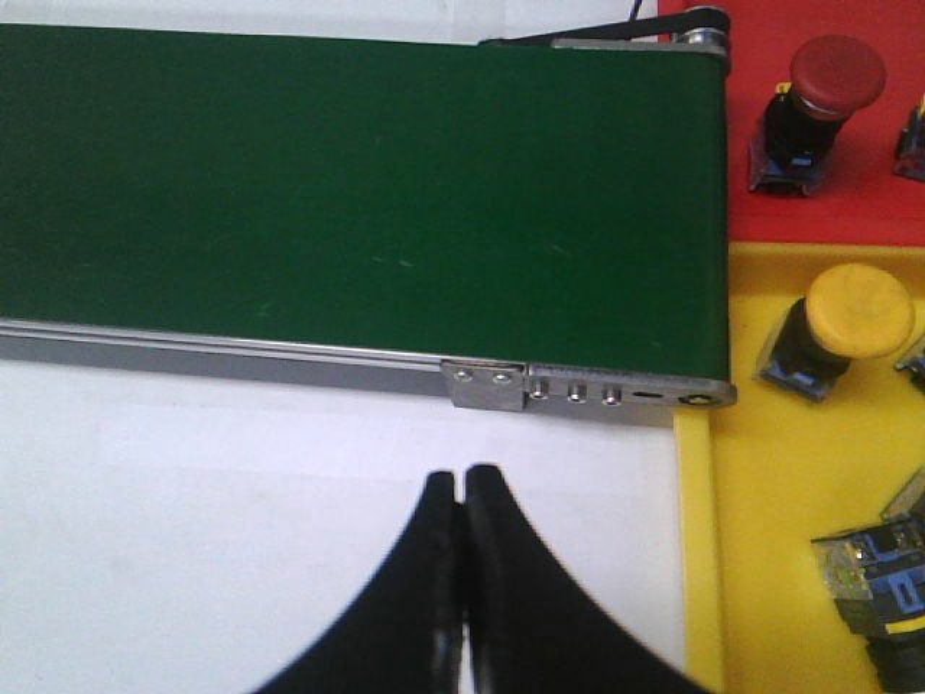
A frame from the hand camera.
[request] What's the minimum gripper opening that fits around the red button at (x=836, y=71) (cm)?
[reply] 3.7
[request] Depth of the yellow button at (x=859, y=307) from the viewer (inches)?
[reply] 10.5
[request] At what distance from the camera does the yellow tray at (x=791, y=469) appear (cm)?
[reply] 32.2
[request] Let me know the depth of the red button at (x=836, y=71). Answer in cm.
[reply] 29.9
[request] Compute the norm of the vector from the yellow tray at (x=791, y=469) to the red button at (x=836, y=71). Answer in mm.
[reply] 172
